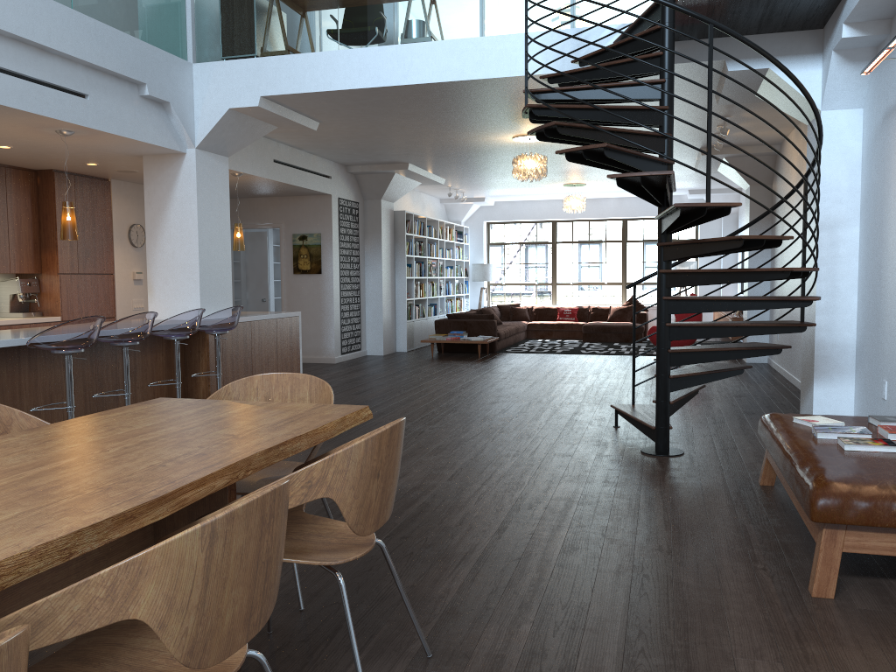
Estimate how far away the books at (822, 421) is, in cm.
418.5
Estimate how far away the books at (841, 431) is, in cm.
386.4
